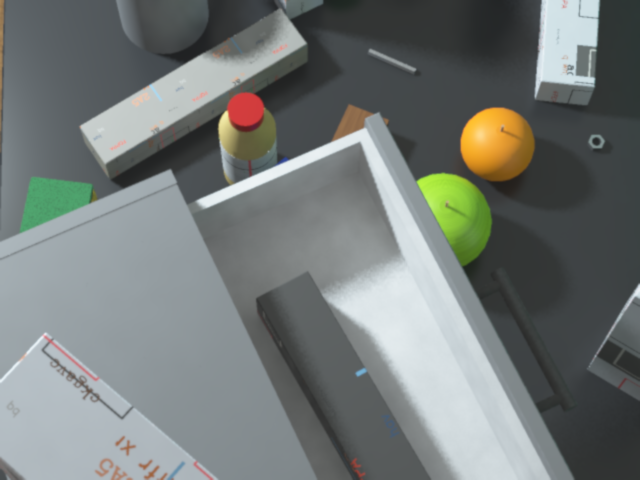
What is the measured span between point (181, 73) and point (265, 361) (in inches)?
13.97

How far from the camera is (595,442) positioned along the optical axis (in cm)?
131.6

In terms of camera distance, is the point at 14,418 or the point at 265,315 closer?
the point at 14,418

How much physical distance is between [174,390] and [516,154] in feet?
1.450

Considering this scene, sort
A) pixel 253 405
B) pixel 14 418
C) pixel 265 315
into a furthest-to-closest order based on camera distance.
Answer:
pixel 265 315
pixel 253 405
pixel 14 418

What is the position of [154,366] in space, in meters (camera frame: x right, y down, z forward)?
(-0.112, 0.086, 1.051)

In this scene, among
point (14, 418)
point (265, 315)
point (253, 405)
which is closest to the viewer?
point (14, 418)

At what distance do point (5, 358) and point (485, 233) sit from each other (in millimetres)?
453

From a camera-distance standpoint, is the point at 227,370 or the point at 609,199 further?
the point at 609,199

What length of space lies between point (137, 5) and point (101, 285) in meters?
0.371

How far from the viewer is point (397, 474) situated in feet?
3.530

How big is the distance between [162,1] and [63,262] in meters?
0.352

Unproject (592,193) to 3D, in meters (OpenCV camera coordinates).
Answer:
(0.244, -0.042, 1.393)

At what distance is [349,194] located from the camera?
1186mm

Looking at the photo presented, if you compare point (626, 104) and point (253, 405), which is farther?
point (626, 104)

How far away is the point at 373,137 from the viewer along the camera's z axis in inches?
44.48

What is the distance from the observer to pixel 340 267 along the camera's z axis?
3.825 ft

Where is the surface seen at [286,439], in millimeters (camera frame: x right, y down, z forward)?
(-22, 133, 1034)

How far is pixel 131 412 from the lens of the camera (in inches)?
29.04

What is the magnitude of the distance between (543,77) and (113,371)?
1.750 ft

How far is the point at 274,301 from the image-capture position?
3.668 feet

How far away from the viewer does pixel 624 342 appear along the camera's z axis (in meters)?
1.234

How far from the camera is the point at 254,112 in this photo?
1.279 metres
